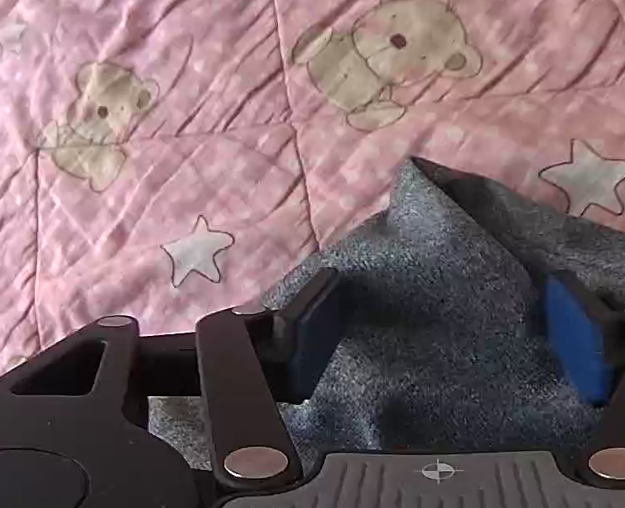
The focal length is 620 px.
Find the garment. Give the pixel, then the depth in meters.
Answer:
[432,285], 0.141 meters

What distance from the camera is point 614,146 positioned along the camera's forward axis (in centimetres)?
17.2

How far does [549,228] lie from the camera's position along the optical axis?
0.147 metres

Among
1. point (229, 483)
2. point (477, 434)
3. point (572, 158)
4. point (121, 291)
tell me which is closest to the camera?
point (229, 483)

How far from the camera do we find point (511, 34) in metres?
0.194

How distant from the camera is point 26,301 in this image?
0.231m

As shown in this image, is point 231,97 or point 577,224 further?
point 231,97

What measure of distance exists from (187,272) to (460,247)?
0.104 metres

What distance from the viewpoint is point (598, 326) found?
0.290ft

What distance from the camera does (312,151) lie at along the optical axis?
0.206 metres

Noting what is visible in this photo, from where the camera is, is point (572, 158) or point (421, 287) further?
point (572, 158)

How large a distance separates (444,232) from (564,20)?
4.10 inches

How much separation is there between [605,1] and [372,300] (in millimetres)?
138

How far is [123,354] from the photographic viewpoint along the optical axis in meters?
0.086

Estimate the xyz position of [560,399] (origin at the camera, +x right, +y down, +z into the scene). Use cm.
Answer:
(5.4, 3.5, 12.9)

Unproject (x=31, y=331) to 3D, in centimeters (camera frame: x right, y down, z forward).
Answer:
(-11.2, 3.3, 22.6)

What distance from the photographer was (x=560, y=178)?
6.91 inches

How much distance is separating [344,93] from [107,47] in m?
0.119
